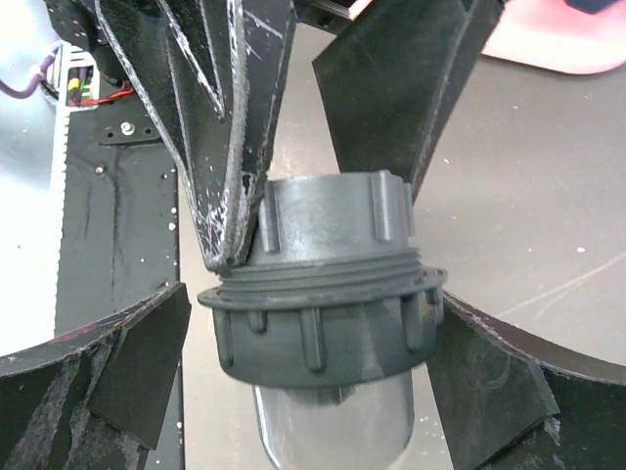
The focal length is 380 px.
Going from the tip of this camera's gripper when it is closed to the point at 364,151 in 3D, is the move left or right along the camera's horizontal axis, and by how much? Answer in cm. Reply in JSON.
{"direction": "right", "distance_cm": 2.1}

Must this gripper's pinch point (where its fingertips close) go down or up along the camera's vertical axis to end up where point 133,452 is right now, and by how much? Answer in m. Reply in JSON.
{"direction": "down", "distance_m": 0.037}

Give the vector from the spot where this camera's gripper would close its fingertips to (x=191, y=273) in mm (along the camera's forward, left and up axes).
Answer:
(227, 116, -15)

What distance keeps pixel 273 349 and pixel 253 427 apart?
0.298 meters

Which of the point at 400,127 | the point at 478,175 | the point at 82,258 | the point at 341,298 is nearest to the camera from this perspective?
the point at 341,298

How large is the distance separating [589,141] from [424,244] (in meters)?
0.225

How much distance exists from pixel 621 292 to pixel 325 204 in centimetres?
42.2

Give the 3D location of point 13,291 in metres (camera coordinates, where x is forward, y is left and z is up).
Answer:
(0.366, 0.290, -0.051)

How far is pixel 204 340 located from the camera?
0.360m

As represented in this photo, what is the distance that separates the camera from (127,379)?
0.097 m

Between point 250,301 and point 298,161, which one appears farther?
point 298,161

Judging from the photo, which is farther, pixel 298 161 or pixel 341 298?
pixel 298 161

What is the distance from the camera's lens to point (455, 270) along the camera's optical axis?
0.378m

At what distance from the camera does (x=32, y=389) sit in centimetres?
6.4

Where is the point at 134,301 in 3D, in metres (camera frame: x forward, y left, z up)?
(0.365, 0.171, -0.060)

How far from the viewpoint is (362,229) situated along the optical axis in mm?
86

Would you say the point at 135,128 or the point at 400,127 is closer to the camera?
the point at 400,127

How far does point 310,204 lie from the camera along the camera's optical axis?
85 millimetres

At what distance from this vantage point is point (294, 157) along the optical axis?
40.9cm

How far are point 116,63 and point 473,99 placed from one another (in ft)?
1.247

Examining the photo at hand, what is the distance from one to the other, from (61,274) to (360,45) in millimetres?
369

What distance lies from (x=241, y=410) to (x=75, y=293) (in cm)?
19.3

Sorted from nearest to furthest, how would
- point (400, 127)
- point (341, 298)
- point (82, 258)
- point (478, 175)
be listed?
point (341, 298) → point (400, 127) → point (82, 258) → point (478, 175)

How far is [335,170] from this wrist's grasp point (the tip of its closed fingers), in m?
0.273

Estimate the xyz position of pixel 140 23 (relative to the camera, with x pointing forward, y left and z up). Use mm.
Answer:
(100, 46, 57)

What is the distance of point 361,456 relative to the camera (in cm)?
9.5

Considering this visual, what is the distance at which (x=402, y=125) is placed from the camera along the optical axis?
0.117 metres
